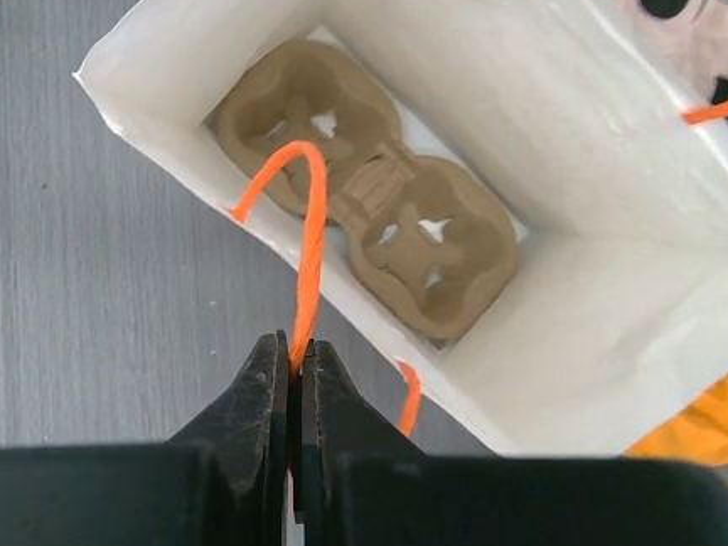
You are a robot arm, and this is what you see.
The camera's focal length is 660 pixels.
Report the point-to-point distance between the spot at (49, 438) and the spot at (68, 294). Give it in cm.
~9.9 centimetres.
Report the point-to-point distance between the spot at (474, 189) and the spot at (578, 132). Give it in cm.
~12.2 centimetres.
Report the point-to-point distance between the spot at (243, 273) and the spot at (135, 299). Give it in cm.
~7.8 centimetres.
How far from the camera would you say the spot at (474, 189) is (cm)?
~41.7 centimetres.
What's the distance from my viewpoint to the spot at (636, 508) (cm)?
~3.4 centimetres.
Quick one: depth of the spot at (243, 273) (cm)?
~47.1 centimetres.
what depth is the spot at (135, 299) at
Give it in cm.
~45.1 centimetres.
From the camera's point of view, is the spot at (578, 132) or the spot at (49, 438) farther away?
The spot at (49, 438).
